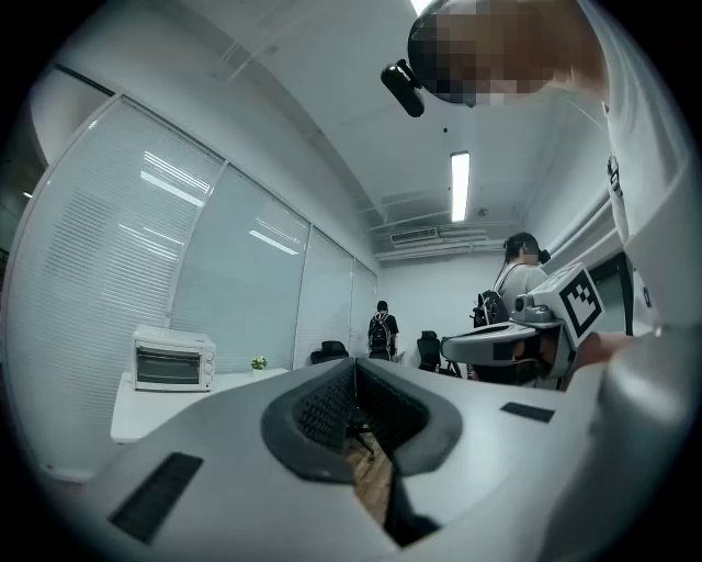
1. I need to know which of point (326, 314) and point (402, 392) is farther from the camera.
point (326, 314)
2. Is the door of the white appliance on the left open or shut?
The appliance's door is shut.
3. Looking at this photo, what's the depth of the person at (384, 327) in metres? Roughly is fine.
2.1 metres
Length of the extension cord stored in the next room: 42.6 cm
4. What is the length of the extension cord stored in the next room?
42.6 cm
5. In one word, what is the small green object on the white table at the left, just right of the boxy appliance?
Plant
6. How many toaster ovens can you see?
There is one toaster oven.
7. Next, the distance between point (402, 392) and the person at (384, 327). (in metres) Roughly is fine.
2.2 metres
